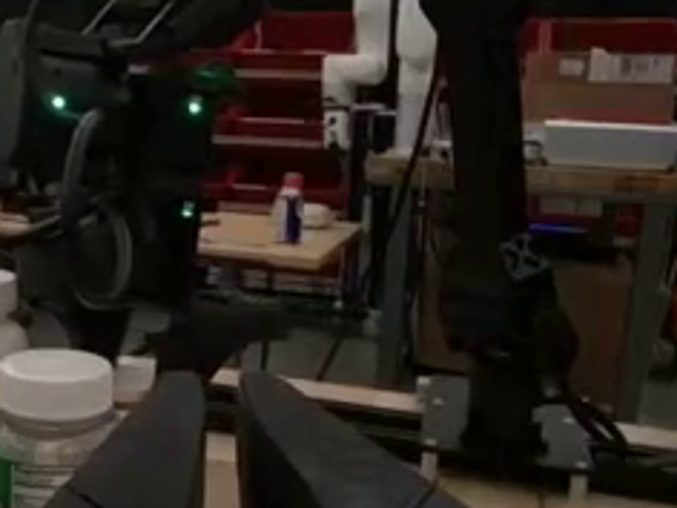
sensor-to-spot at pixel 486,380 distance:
77.0 cm
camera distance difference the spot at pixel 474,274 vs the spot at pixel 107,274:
23.8 cm
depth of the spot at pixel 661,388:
361.8 cm
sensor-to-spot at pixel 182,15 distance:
49.4 cm
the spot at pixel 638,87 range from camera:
338.3 cm
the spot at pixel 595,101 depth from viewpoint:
337.1 cm
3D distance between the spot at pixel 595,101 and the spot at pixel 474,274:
278.9 cm
